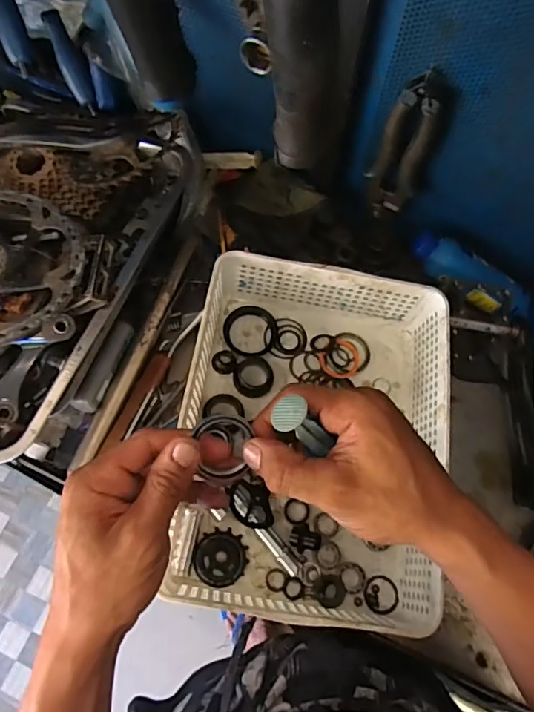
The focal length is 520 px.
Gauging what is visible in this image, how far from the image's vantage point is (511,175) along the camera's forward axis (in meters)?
0.490

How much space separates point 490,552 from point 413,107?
0.364 metres

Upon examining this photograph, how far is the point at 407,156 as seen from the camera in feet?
1.625

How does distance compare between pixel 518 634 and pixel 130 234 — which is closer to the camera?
pixel 518 634

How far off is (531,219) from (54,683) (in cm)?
56.2

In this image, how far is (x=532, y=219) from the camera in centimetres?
53.2

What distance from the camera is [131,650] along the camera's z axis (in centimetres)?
111.8

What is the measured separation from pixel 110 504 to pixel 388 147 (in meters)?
0.407

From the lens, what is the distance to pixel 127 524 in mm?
284

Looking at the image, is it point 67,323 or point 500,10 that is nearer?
point 500,10

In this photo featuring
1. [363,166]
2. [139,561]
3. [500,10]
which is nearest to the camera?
[139,561]

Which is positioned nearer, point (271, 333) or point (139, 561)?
point (139, 561)

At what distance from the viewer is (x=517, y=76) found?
0.404 m

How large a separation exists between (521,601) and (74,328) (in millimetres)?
424

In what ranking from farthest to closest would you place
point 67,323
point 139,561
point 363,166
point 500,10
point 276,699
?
1. point 363,166
2. point 67,323
3. point 276,699
4. point 500,10
5. point 139,561

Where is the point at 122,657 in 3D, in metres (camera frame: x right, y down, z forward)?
(-0.315, 0.654, 1.118)

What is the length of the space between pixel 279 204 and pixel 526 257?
287 mm

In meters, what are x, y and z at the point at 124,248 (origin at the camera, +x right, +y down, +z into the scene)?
(-0.160, -0.120, 0.577)

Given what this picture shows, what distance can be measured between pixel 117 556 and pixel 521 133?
456mm

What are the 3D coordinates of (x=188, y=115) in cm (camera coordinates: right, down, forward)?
(-8.9, -27.4, 58.7)

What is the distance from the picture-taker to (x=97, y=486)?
28.9 cm

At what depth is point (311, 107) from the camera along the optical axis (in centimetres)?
25.6

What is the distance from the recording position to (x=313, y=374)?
576mm
